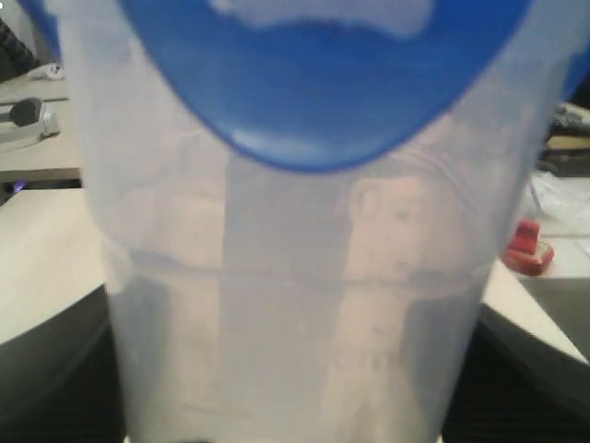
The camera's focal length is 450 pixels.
Estimate depth: the spot at pixel <565, 252>. Report lengths in cm. Digits only.
Answer: 70.2
whats closer to the camera the spot at pixel <51, 149> or the spot at pixel <61, 98>
Answer: spot at pixel <51, 149>
distance from camera to the spot at pixel <21, 140>? Report lengths in cm. Digits only.
Answer: 94.8
